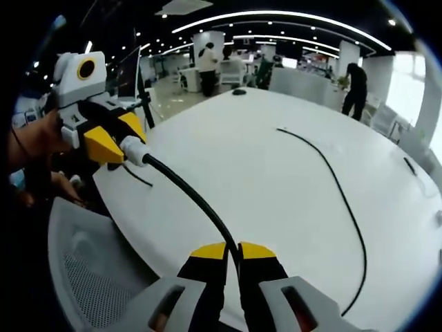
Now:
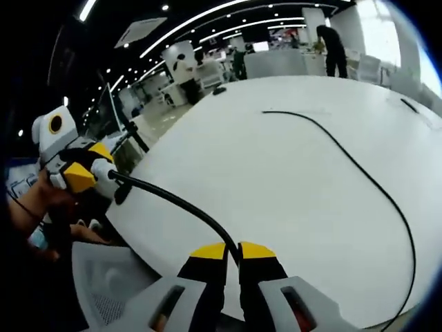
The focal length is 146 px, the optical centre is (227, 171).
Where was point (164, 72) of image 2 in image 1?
[188, 55]
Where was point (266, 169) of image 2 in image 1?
[269, 184]
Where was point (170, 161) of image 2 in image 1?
[175, 145]
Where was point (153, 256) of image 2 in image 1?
[138, 235]
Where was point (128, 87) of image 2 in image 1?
[149, 56]
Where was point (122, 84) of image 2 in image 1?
[145, 51]
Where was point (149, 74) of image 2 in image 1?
[173, 51]
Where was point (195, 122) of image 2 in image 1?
[209, 115]
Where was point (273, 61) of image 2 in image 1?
[296, 81]
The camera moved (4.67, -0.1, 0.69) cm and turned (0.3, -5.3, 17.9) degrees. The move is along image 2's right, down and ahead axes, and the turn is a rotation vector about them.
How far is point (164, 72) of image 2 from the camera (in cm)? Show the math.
In image 1: (188, 55)
Lens distortion: too large to triangulate
Estimated depth ≈ 432.0 cm
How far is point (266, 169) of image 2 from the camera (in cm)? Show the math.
In image 1: (269, 184)
Lens distortion: small
With the camera's turn undone = (269, 184) rotated by (-0.3, 5.3, -17.9) degrees = (286, 169)
Shift in x = 286 - 266 = 20 px
Pixels from centre = 286 - 227 = 59 px
Depth = (focal length * move right - pixels from centre * move ahead) / shift = (146 * 4.67 - 59 * 0.69) / 20 = (681.82 - 40.71) / 20 = 641.11 / 20 = 32.1 cm
